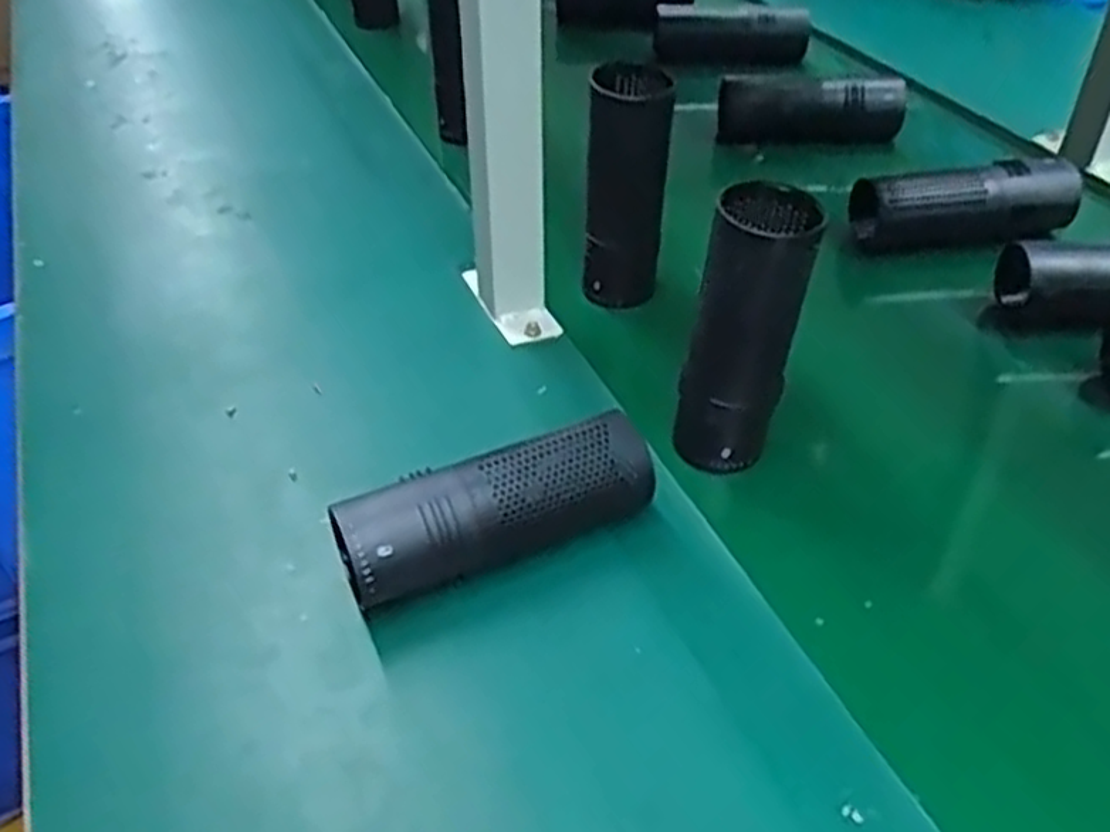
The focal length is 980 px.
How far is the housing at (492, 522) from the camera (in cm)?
49.9
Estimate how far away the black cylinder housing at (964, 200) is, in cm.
77.0
